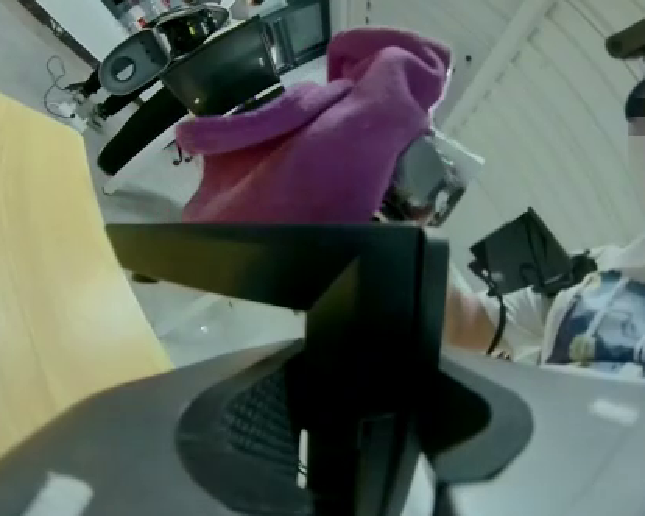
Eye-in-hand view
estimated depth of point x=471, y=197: 2.403 metres
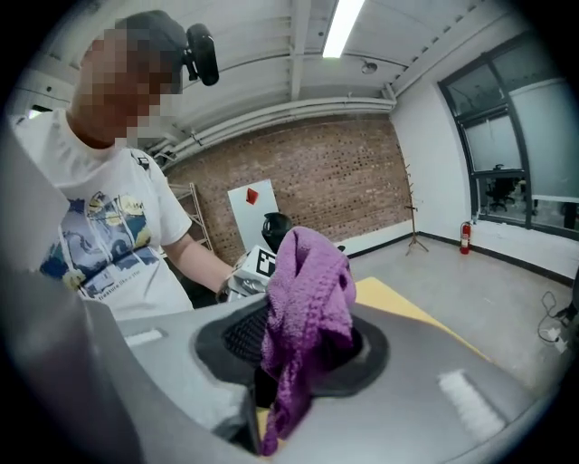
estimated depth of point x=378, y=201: 2.034 metres
